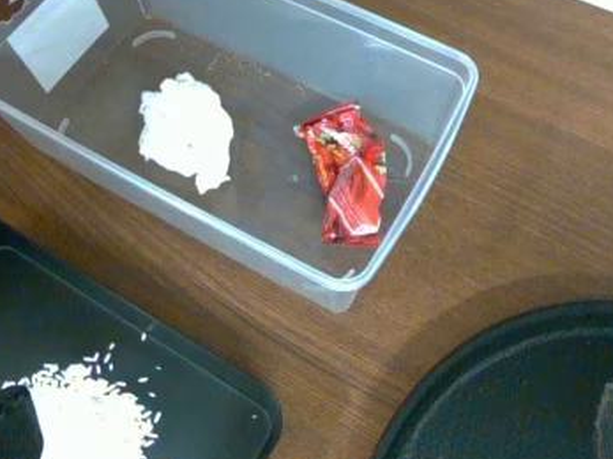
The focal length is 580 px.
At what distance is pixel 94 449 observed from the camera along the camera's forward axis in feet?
1.223

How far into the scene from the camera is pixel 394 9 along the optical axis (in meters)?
0.523

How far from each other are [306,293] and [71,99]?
0.260 metres

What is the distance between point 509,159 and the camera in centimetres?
45.6

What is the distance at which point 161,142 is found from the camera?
1.436 feet

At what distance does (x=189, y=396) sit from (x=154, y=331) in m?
0.050

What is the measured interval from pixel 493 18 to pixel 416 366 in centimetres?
32.8

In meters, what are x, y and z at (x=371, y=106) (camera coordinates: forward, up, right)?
(0.461, 0.099, 0.053)

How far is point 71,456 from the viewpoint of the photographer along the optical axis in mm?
371

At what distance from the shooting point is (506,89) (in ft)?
1.585

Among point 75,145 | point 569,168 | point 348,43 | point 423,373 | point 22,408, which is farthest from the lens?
point 569,168

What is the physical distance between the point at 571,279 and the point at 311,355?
7.76 inches

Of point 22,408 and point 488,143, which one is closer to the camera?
point 22,408

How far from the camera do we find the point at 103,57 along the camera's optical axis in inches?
19.36

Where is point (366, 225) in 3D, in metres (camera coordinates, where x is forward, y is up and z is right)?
(0.405, 0.003, 0.043)

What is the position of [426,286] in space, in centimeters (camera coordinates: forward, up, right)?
(41.5, -4.1, 8.7)

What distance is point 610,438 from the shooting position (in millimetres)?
91

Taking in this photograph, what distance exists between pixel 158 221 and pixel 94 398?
5.22 inches

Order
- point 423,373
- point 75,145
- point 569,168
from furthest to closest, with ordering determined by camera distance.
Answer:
1. point 569,168
2. point 423,373
3. point 75,145

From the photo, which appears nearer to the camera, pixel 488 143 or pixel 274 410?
pixel 274 410

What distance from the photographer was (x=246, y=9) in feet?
1.475

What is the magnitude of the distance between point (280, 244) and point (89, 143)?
7.09 inches

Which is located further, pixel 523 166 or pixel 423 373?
pixel 523 166
